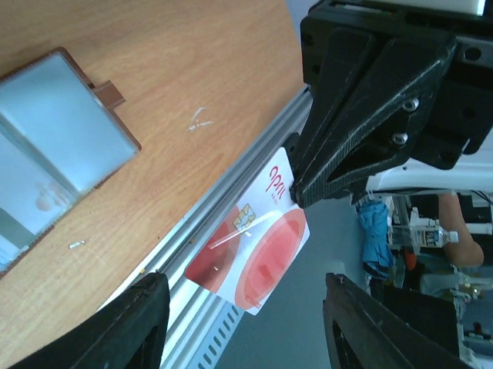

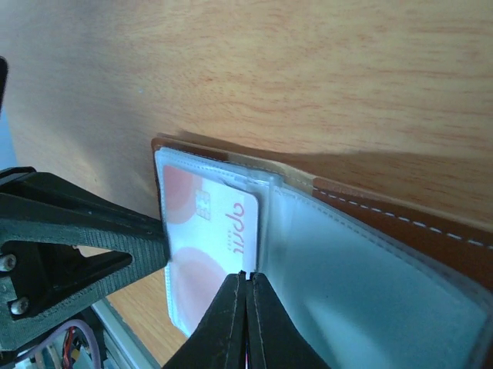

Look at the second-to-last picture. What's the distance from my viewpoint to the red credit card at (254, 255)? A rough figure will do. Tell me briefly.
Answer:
12 cm from the camera.
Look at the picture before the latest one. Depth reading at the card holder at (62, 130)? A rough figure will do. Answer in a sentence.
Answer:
Its depth is about 23 cm.
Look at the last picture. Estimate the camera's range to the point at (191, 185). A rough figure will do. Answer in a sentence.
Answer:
I'd estimate 11 cm.
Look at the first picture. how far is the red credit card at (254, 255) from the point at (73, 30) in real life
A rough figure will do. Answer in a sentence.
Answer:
It's about 26 cm.
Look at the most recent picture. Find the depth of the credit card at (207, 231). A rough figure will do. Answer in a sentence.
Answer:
The depth is 11 cm.
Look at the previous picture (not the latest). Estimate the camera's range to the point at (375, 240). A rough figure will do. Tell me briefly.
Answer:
Close to 79 cm.
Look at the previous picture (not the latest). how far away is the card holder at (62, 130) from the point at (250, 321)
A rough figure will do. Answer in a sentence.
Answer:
I'd say 33 cm.
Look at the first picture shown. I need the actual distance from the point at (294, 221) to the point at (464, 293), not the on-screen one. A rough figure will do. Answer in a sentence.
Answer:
I get 375 cm.
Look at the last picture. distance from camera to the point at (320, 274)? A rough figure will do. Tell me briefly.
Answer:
Approximately 8 cm.
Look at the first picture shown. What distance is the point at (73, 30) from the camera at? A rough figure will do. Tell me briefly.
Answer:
Somewhere near 26 cm.
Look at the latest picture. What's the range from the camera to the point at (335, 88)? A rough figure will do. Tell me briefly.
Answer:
Roughly 8 cm.
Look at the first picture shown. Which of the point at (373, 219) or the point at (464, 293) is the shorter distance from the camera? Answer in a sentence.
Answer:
The point at (373, 219) is the nearer one.
